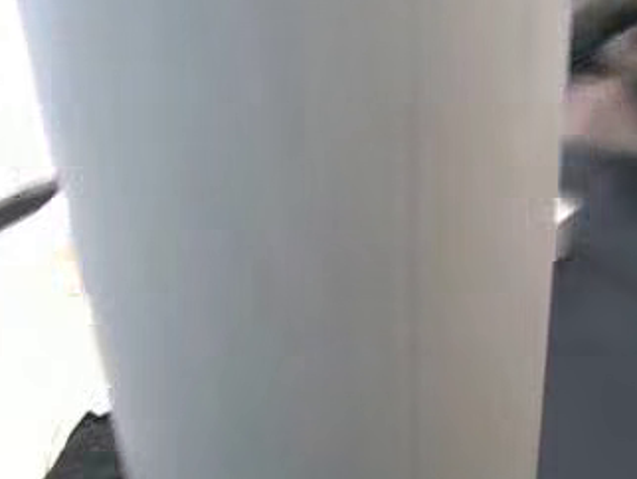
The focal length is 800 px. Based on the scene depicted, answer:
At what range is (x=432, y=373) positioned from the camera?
0.054 meters

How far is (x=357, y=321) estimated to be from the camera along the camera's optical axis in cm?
5.2

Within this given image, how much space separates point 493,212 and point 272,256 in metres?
0.015

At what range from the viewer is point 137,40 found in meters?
0.050

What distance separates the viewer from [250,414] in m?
0.055

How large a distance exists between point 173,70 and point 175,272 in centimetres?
1.3

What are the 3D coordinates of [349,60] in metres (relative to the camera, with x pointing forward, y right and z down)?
(0.047, 0.002, -0.010)

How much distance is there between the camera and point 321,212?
0.050 meters

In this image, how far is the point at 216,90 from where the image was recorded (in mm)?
48

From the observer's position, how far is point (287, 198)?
5.0 cm

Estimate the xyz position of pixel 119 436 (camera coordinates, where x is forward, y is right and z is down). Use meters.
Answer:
(0.063, -0.015, 0.015)

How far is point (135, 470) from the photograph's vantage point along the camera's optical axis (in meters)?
0.063

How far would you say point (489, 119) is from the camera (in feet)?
0.165

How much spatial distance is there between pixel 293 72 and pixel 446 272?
0.016 m

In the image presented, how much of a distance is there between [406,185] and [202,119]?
0.49 inches

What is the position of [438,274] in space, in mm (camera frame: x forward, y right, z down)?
(52, 8, 2)

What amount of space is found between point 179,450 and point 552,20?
0.039 meters
